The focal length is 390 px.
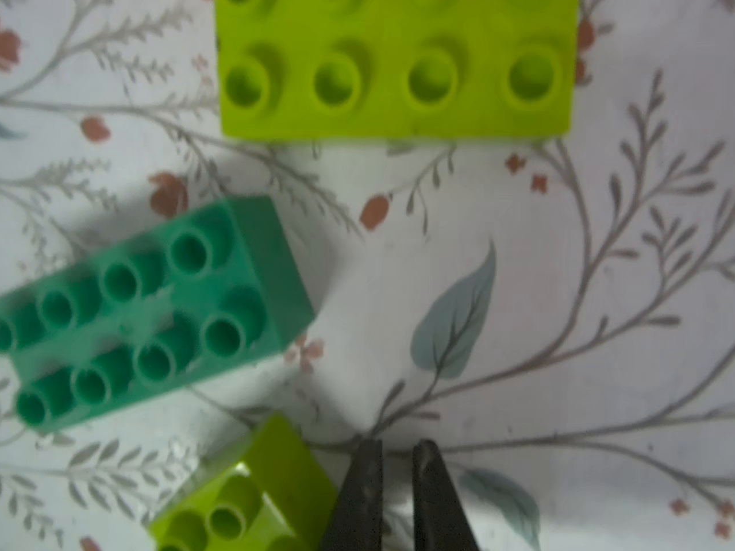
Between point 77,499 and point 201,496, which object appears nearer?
point 201,496

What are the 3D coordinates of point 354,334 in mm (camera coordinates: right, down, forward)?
(-3, 13, 96)

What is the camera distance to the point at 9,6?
0.100m

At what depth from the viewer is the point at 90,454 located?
0.122 meters

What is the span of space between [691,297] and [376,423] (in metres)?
0.077

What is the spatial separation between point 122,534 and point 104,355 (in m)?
0.070

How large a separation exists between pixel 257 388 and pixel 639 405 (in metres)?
0.093

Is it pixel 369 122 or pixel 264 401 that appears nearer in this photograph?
pixel 369 122

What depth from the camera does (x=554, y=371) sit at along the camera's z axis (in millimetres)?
89

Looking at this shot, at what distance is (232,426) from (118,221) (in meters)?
0.058

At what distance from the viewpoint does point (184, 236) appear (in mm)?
76

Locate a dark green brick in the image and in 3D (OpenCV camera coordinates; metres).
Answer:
[150,315], at (-0.045, 0.007, 0.085)

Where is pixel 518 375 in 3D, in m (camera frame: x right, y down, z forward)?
(0.036, 0.022, 0.091)

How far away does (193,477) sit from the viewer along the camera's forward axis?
107mm

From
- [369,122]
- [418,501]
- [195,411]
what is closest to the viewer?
[369,122]

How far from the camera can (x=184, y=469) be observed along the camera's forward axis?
116 millimetres

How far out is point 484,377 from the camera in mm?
93

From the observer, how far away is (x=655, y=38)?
0.071 m
